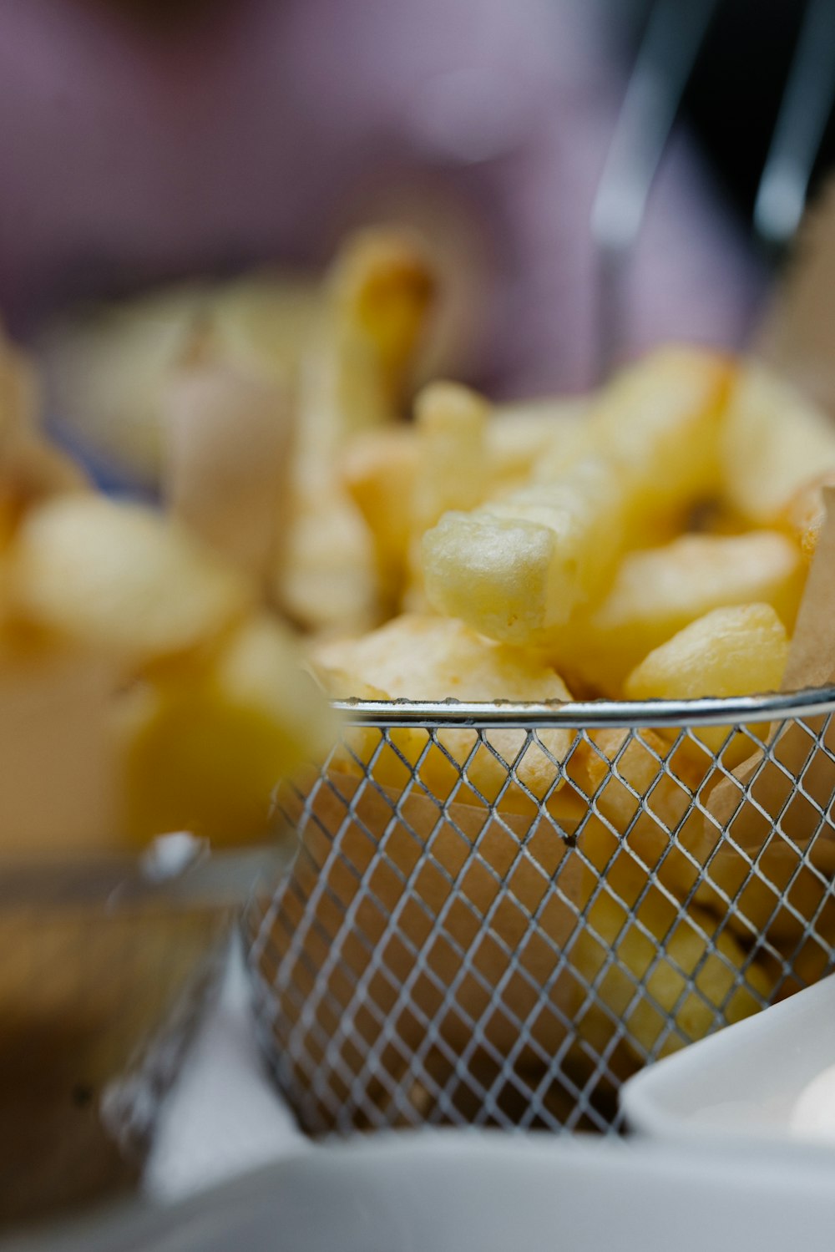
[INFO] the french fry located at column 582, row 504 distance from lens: 24 centimetres
